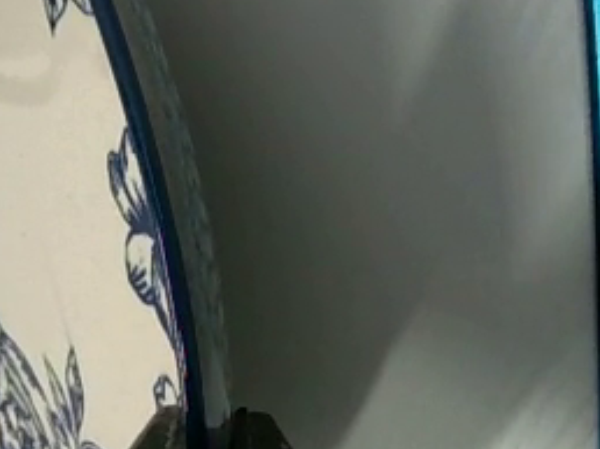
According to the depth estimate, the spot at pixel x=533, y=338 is 6 inches from the camera.
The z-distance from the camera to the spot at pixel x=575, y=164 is 5 inches.
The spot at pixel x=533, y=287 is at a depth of 6 inches.
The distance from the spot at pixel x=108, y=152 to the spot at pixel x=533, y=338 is 3 inches.
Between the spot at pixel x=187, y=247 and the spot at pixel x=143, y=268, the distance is 2 inches.
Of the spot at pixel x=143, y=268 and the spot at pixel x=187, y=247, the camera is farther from the spot at pixel x=143, y=268.
